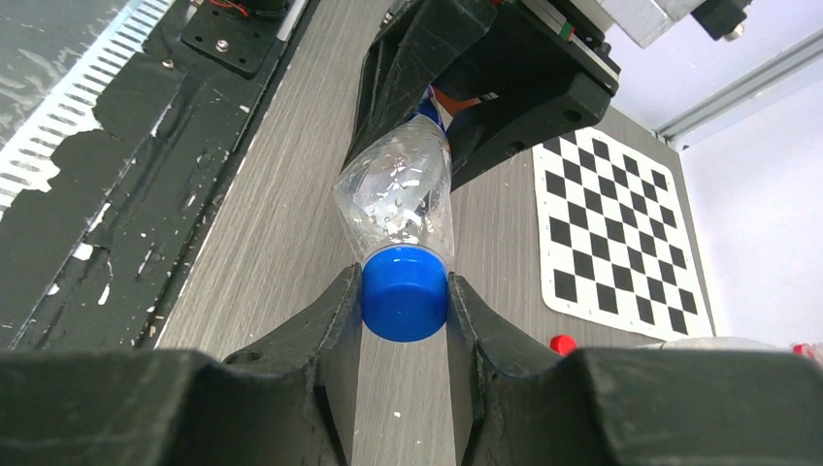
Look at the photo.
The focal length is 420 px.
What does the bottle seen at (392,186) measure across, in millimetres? 44 millimetres.
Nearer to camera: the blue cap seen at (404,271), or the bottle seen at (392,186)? The blue cap.
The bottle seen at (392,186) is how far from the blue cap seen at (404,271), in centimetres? 4.4 centimetres.
